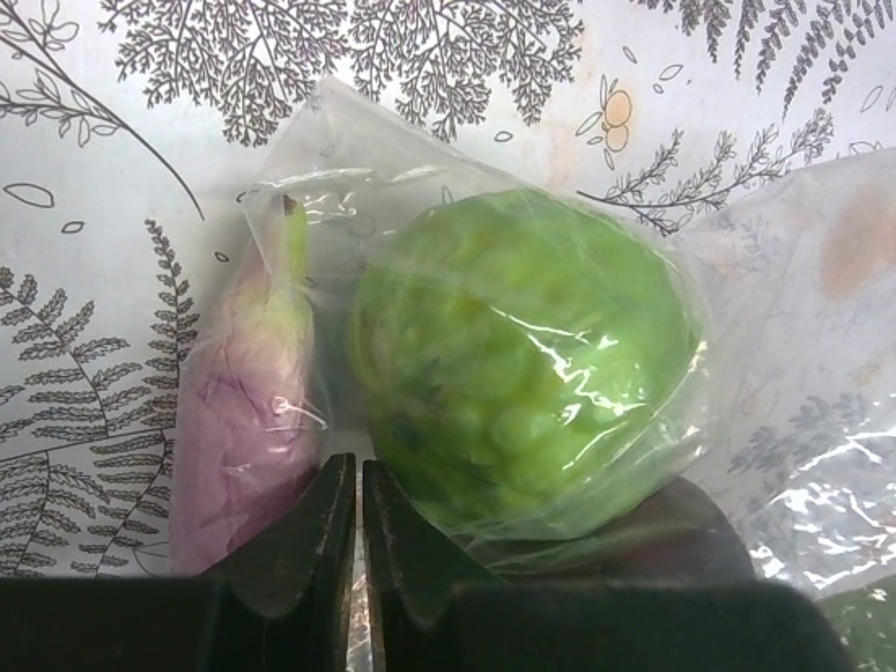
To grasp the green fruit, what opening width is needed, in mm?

63

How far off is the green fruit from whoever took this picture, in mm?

111

